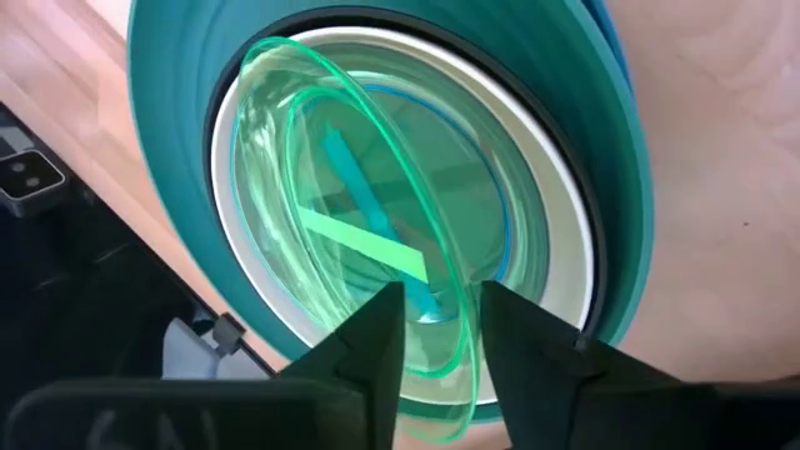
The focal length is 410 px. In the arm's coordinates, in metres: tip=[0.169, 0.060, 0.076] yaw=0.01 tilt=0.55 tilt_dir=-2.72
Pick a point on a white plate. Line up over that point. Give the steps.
White plate: pixel (569, 270)
Where the gripper would land: (500, 213)
Offset right in the image ~ 0.027 m
Offset up in the image ~ -0.010 m
Image right, in the arm's axes = (cos(yaw), sin(yaw)) = (cos(0.01), sin(0.01)) = (1.000, 0.010)
Image up, in the arm's axes = (-sin(yaw), cos(yaw)) = (-0.010, 1.000)
Move = offset right * image right + offset up * image up = 0.027 * (1.000, 0.010) + (-0.010) * (-0.010, 1.000) = (0.027, -0.010) m
New position = tip + move = (0.169, 0.060) + (0.027, -0.010) = (0.196, 0.050) m
Distance to move = sqrt(0.027**2 + (-0.010)**2) = 0.029 m
Lined up to begin with (within 0.02 m)? 0.029 >= 0.02, so no
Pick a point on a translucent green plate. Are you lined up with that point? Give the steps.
Translucent green plate: pixel (350, 214)
Where the gripper would land: (500, 213)
Offset right in the image ~ -0.062 m
Offset up in the image ~ -0.014 m
Image right, in the arm's axes = (cos(yaw), sin(yaw)) = (cos(0.01), sin(0.01)) = (1.000, 0.010)
Image up, in the arm's axes = (-sin(yaw), cos(yaw)) = (-0.010, 1.000)
Move = offset right * image right + offset up * image up = -0.062 * (1.000, 0.010) + (-0.014) * (-0.010, 1.000) = (-0.062, -0.015) m
New position = tip + move = (0.169, 0.060) + (-0.062, -0.015) = (0.107, 0.045) m
Distance to move = sqrt((-0.062)**2 + (-0.015)**2) = 0.064 m
Lined up (within 0.02 m)? 0.064 >= 0.02, so no
